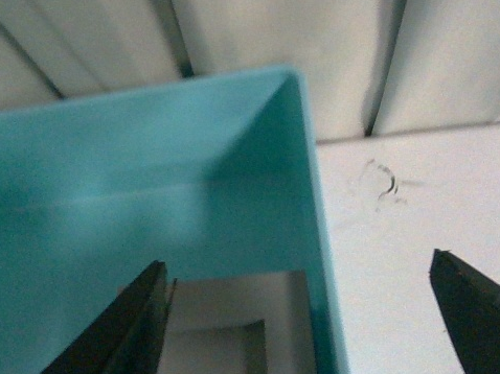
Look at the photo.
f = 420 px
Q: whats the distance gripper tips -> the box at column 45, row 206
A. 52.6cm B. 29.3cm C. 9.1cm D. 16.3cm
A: B
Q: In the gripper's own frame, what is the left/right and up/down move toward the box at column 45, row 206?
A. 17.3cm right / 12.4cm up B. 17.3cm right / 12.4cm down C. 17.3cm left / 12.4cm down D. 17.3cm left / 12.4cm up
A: C
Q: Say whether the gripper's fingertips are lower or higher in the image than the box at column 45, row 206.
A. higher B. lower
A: B
